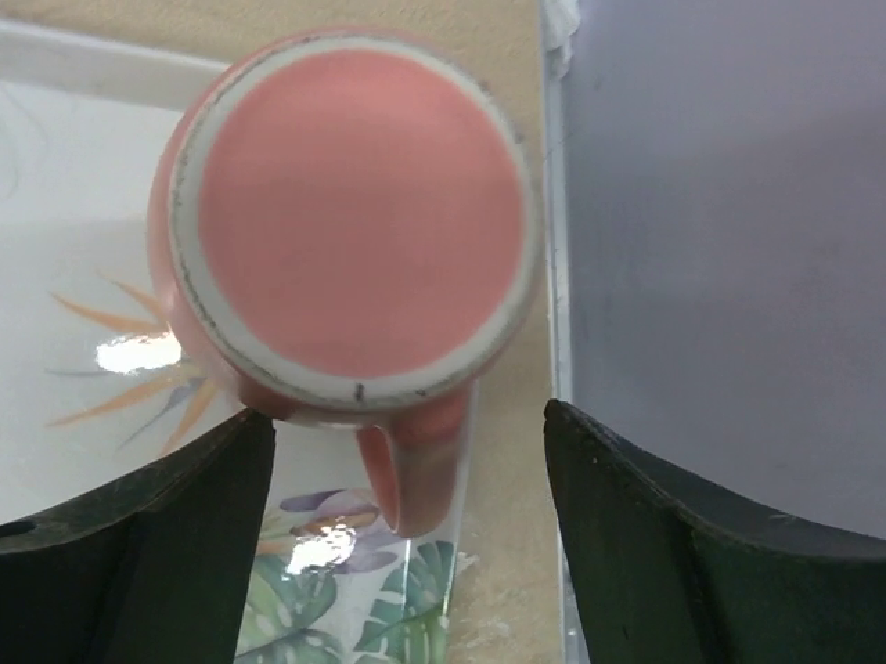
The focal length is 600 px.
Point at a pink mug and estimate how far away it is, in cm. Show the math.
Pixel: (346, 248)
Edges: (195, 104), (494, 356)
Apparent span = √((494 − 195)² + (356 − 104)²) = 391 px
Real span ≈ 5.8 cm
Depth = focal length × real span / apparent span = 600 × 5.8 / 391 = 8.9 cm
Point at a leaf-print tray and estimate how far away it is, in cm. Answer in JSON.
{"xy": [7, 383], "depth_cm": 17.0}
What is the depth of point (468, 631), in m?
0.211
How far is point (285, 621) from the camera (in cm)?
19.2
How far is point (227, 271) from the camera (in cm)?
8.5
